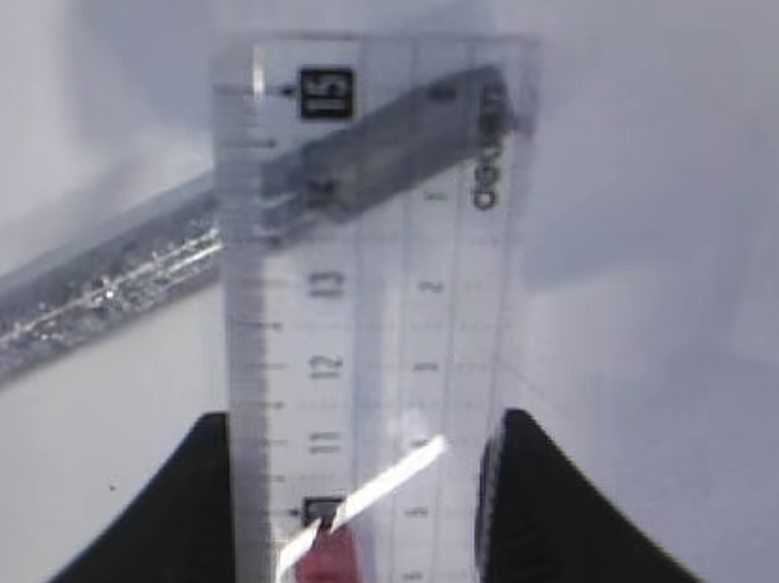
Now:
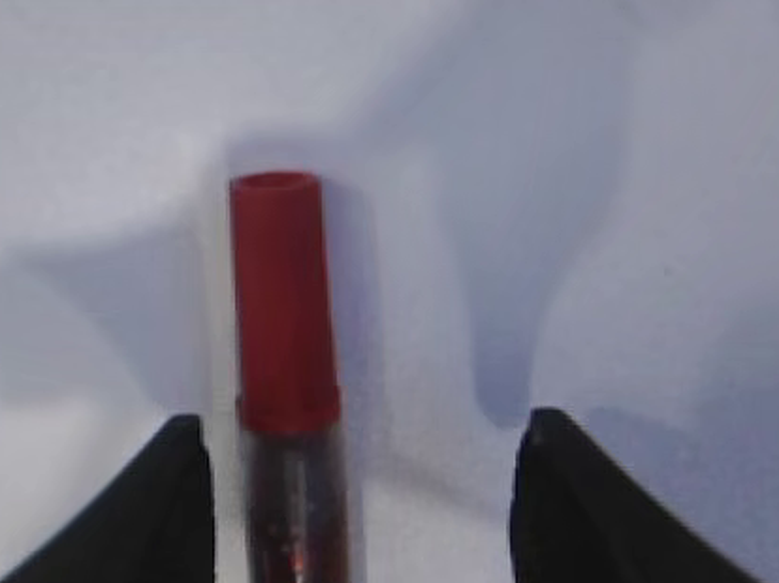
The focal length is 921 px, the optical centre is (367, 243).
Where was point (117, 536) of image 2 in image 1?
on the gripper
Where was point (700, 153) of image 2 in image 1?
[612, 482]
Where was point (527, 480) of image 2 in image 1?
on the gripper
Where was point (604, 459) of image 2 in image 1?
on the gripper
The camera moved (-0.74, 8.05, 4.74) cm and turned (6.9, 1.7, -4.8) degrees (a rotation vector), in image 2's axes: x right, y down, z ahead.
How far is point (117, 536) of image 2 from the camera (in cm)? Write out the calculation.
Same point in image 1: it moves with the camera, so can't triangulate
Estimated depth ≈ 8.7 cm
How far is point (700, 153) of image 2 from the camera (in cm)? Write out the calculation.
Same point in image 1: (612, 482)
Lens distortion: small
With the camera's turn undone = (612, 482) rotated by (-6.9, -1.7, 4.8) degrees = (566, 622)
Disparity in y = 622 − 153 = 469 px
Pixels from centre = 622 − 243 = 379 px
Depth = (focal length × move down − pixels from centre × move ahead) ÷ disparity = (921 × 8.05 − 379 × 4.74) ÷ 469 = (7414.05 − 1796.46) ÷ 469 = 5617.59 ÷ 469 = 12.0 cm
